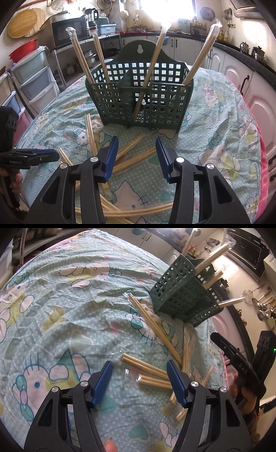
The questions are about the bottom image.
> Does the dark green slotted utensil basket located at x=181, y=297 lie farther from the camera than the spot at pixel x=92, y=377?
yes
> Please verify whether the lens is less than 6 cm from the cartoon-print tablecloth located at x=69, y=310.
no
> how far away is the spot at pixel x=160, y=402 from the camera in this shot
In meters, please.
Approximately 0.129 m.
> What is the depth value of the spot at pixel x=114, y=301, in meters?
The camera is 0.160 m from the spot at pixel x=114, y=301.
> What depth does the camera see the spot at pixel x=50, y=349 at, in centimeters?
I'd estimate 8.6 cm.
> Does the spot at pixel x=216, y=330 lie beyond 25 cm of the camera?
yes
